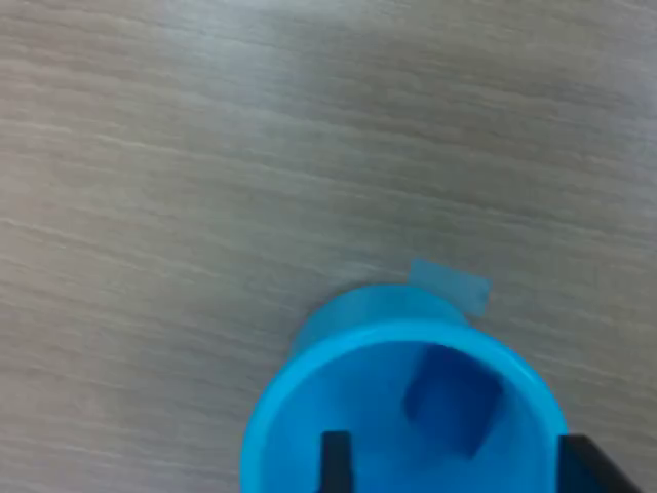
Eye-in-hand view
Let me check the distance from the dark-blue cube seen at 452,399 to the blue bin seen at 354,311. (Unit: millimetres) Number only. 71
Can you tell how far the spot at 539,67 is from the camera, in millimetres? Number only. 235
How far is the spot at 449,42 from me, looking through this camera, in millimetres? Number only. 233
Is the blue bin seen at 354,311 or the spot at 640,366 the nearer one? blue bin seen at 354,311
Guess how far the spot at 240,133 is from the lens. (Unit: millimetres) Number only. 241
